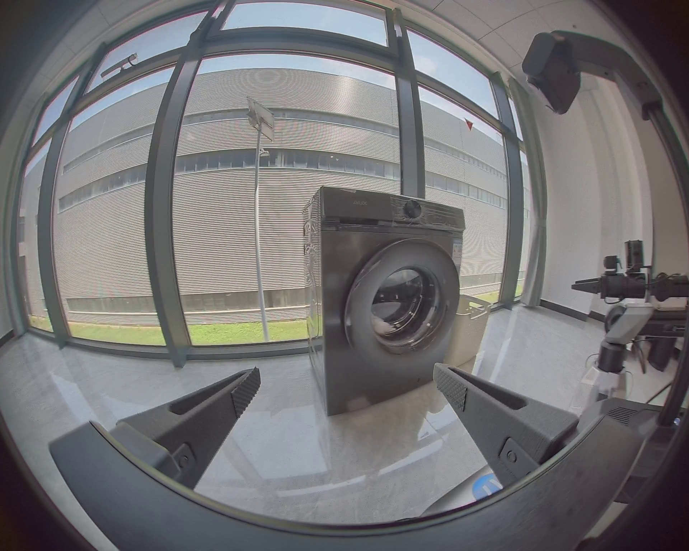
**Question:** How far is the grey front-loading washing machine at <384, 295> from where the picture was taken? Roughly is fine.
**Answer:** 71 centimeters.

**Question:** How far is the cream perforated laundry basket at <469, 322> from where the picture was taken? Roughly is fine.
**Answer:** 86 centimeters.

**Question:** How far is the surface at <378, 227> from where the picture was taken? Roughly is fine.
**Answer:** 55 centimeters.

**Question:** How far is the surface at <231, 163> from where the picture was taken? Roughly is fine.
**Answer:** 85 centimeters.

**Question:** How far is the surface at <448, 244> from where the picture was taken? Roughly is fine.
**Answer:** 67 centimeters.

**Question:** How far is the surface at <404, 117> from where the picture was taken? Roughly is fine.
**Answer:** 101 centimeters.

